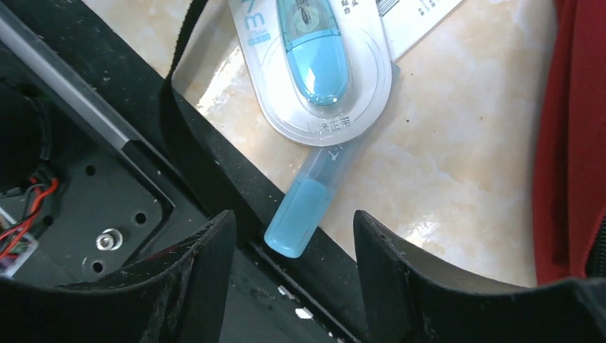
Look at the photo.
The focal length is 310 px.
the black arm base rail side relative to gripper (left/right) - left
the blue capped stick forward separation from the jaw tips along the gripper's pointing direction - 0.9 centimeters
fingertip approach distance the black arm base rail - 2.9 centimeters
